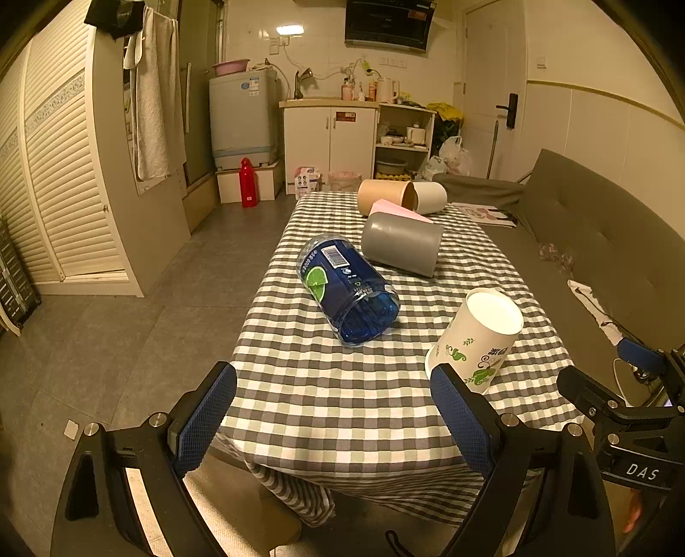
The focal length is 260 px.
If the photo were rotated 360 degrees, which side would the paper cup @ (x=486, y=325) end up on, left or right?
A) right
B) left
A
From the camera's view, which way should the blue bottle @ (x=358, y=300) not be slid if it is meant to get closer to the paper cup sideways: right or left?
A) left
B) right
A
